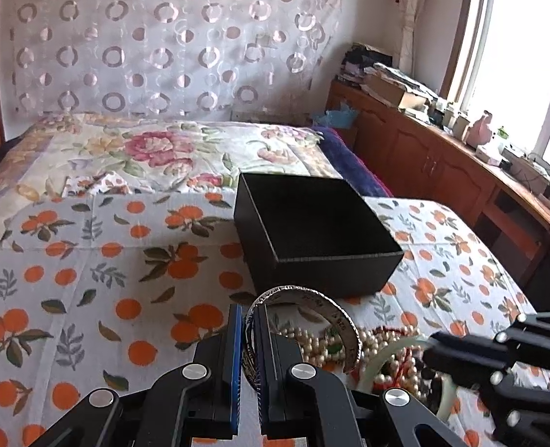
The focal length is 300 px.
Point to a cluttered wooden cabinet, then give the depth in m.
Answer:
[468, 160], 1.225 m

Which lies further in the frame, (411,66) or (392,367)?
(411,66)

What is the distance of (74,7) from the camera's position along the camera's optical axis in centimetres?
119.1

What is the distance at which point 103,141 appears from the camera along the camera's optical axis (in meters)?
1.000

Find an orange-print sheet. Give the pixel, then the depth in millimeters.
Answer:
(102, 296), 212 millimeters

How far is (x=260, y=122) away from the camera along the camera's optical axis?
7.141 feet

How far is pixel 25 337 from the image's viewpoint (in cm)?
15.7

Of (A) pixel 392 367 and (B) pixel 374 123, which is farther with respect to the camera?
(B) pixel 374 123

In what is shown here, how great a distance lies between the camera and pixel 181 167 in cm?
96.4

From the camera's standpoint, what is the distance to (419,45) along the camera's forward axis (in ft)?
5.800

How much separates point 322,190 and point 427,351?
0.737 ft

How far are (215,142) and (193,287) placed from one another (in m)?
1.009

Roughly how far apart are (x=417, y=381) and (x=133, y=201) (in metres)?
0.341

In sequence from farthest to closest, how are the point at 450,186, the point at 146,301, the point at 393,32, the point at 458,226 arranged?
the point at 393,32
the point at 450,186
the point at 458,226
the point at 146,301

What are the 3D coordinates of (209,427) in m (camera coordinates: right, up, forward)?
(-0.016, -0.052, 0.062)

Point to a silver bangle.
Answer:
(322, 301)

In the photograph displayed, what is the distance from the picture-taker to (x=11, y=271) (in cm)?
19.6

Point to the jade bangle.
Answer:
(383,357)

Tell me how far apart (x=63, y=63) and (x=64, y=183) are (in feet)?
4.494

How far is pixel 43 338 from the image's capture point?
16.4cm

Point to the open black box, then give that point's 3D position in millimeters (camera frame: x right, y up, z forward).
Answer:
(317, 231), at (49, -9, 345)

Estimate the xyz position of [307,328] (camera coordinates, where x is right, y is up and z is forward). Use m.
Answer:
(0.028, -0.086, 0.237)
